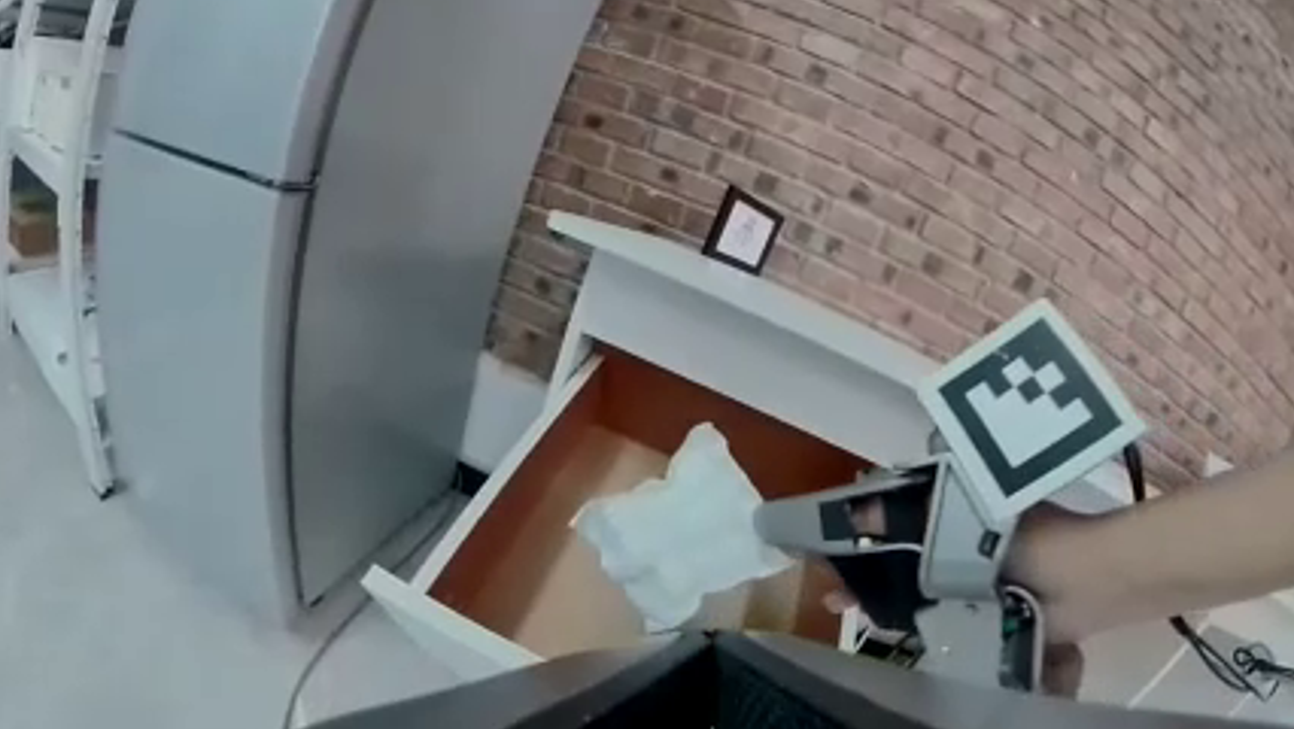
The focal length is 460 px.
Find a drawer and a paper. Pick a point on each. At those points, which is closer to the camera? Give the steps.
Drawer: at (548, 508), depth: about 42.0 cm
Paper: at (678, 523), depth: about 27.1 cm
Comparison: 27.1 < 42.0
Answer: paper
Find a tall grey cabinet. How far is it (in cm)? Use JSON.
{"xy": [359, 98], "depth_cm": 34.8}
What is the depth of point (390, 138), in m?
0.421
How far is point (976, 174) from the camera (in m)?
0.766
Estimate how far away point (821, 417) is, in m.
0.388
